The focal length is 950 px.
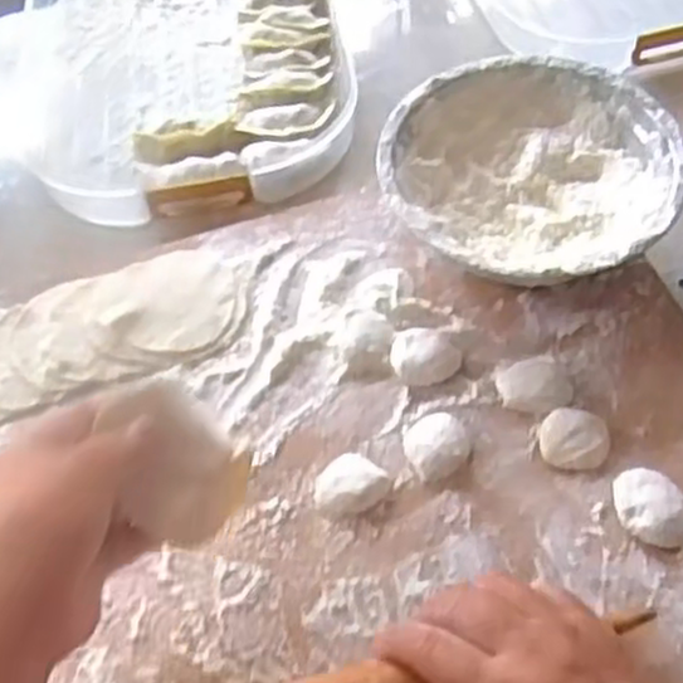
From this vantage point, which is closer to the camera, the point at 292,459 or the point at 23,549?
the point at 23,549

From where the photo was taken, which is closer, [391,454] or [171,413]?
[171,413]

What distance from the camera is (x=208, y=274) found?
53.7 centimetres

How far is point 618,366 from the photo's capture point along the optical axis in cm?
48.4

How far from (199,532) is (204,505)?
12 millimetres

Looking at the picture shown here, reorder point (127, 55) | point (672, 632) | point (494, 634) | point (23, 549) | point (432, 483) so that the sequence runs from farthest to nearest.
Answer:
point (127, 55) → point (432, 483) → point (672, 632) → point (494, 634) → point (23, 549)

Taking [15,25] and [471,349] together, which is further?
[15,25]

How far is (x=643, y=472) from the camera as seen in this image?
0.444 m

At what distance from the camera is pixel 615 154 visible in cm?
53.1

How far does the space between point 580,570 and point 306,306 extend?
0.199m

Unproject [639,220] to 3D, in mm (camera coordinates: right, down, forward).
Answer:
(159, -64, 494)

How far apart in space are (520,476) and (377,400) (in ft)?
0.266

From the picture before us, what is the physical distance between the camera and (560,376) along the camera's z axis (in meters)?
0.480

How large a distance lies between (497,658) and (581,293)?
222 mm

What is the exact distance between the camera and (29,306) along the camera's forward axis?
0.529 meters

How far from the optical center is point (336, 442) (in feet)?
1.561

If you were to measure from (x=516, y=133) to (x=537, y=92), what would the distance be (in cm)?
2.9

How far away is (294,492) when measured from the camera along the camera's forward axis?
0.462m

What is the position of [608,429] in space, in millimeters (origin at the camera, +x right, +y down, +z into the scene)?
(132, 44, 467)

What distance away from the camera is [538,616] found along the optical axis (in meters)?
0.375

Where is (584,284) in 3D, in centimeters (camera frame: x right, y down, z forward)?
(13.4, -3.1, 51.6)

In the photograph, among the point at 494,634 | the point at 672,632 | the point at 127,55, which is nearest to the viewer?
the point at 494,634

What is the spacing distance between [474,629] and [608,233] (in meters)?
0.230
